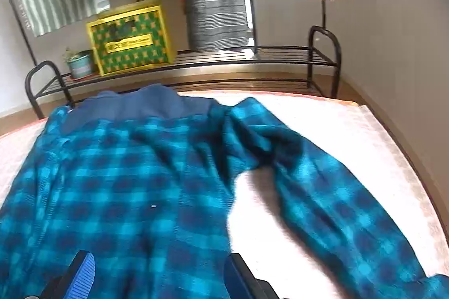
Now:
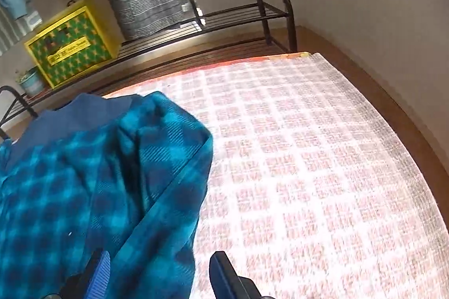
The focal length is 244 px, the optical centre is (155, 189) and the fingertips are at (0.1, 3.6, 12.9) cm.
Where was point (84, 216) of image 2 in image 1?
[172, 192]
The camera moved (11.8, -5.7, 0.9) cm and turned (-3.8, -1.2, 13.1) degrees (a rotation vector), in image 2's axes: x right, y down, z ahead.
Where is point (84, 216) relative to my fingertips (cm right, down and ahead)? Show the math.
Match in image 1: (172, 192)
Lens distortion: small
With the camera's turn undone = (172, 192) rotated by (3.8, 1.2, -13.1) degrees = (176, 171)
Disparity in x = 176 - 84 = 92 px
Pixels from centre = 176 - 155 = 21 px
Depth = (focal length × move right - pixels from centre × move ahead) / disparity = (244 × 11.8 - 21 × 0.9) / 92 = (2879.2 - 18.9) / 92 = 2860.3 / 92 = 31.1 cm
Right of the camera ≈ -9.4 cm
Down from the camera ≈ 3.5 cm
Offset = (right, down, depth) - fingertips = (-9.4, 3.5, 31.1) - (0.1, 3.6, 12.9) = (-9.5, -0.1, 18.2) cm
Between the fingers? no
